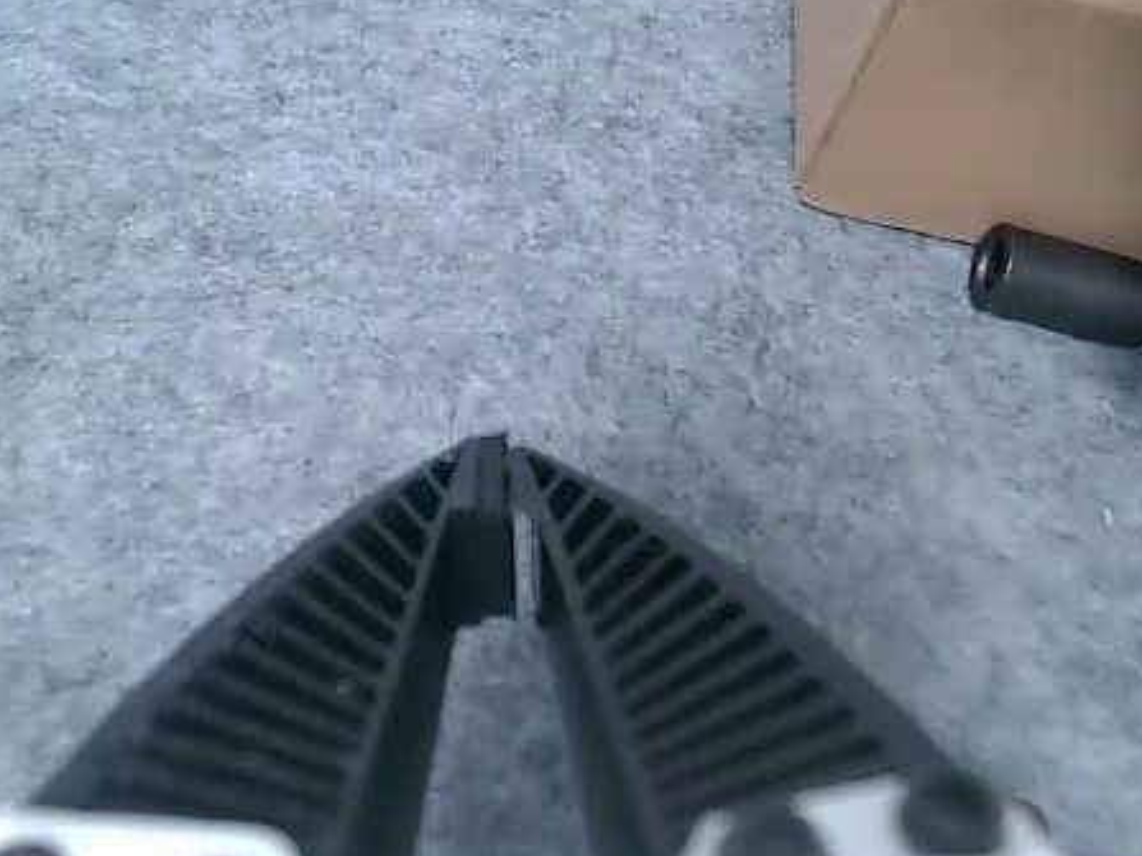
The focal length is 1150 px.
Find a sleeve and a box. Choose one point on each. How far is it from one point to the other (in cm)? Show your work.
Sleeve: at (1069, 284), depth ≈ 22.8 cm
Box: at (1094, 42), depth ≈ 20.1 cm
Offset in the image plane ≈ 4.3 cm
Depth offset = 22.8 − 20.1 = 2.7 cm
Distance = √(offset in the image plane² + depth offset²) = √(4.3² + 2.7²) = 5.1 cm
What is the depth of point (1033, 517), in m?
0.213
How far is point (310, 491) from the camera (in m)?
0.188
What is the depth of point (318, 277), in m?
0.212
